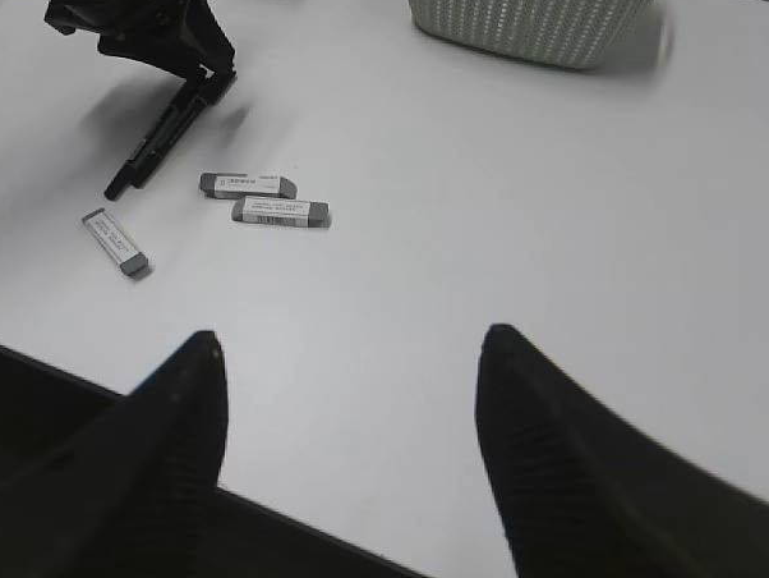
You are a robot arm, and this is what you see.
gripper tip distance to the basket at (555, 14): 431 millimeters.
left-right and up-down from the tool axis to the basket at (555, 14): Right by 157 millimeters, up by 36 millimeters.
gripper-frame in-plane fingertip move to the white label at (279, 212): Left by 45 millimeters, down by 74 millimeters.
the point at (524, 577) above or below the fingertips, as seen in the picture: Below.
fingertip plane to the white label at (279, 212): 278 millimeters.
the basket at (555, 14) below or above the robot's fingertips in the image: Above.
